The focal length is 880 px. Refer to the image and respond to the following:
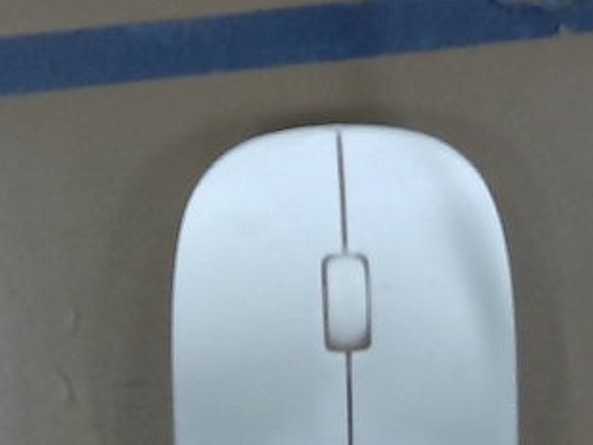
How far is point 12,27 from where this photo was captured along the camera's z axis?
0.151 m

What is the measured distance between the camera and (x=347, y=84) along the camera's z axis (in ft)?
0.507

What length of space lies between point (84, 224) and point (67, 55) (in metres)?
0.030

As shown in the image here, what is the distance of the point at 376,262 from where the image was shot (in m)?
0.143

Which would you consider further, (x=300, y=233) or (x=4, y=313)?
(x=4, y=313)

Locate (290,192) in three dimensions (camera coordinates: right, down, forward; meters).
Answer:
(-0.001, -0.005, 0.144)

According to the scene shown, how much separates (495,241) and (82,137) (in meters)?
0.074

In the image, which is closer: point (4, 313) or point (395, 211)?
point (395, 211)

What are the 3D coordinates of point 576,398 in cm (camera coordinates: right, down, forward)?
(5.4, 3.4, 17.0)

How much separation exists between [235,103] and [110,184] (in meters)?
0.027

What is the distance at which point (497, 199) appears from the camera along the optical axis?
160 mm

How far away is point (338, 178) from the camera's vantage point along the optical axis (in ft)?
0.471

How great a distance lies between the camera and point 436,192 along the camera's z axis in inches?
5.67

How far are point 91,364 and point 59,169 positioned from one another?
0.037m

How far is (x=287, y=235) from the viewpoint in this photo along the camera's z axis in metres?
0.143

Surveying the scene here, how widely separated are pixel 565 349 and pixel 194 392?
0.072 metres

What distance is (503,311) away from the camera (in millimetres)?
145

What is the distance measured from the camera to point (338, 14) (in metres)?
0.152

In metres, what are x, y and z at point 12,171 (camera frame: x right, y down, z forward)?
(-0.050, -0.009, 0.157)

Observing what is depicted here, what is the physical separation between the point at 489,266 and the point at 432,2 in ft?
0.153
